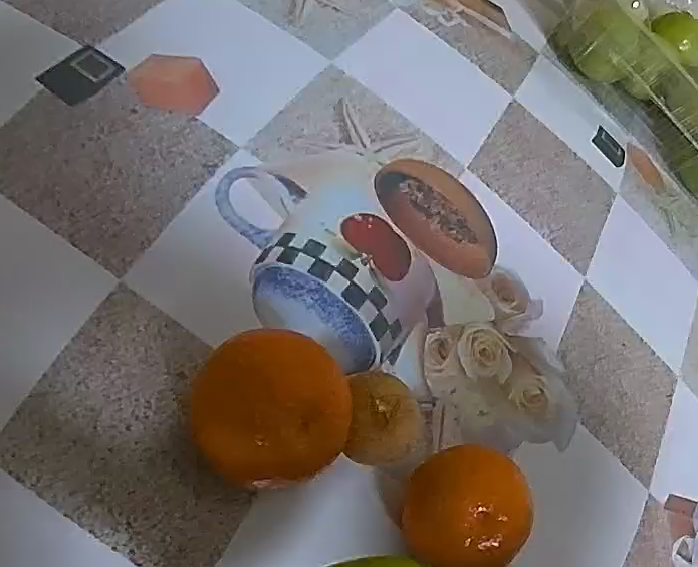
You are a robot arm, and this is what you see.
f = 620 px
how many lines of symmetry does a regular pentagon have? a regular pentagon has five lines of symmetry.
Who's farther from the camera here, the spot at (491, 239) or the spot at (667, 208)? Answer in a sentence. Of the spot at (491, 239) and the spot at (667, 208), the one farther from the camera is the spot at (667, 208).
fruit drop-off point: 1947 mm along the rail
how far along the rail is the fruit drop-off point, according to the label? 1947 mm
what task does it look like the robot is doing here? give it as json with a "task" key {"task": "picking up or sorting fruit on a table"}
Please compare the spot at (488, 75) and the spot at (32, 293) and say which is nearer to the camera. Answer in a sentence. Weighing the spot at (488, 75) against the spot at (32, 293) for camera distance, the nearer is the spot at (32, 293).
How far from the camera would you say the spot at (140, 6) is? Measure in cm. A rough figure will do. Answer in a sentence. The spot at (140, 6) appears at a camera distance of 21 cm.
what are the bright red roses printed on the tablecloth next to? the roses are cream, not red; they're by the printed cup
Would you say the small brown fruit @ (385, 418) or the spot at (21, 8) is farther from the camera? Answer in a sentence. Between the spot at (21, 8) and the small brown fruit @ (385, 418), the one that lies farther from the camera is the spot at (21, 8).
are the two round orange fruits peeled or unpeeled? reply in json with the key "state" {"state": "unpeeled"}
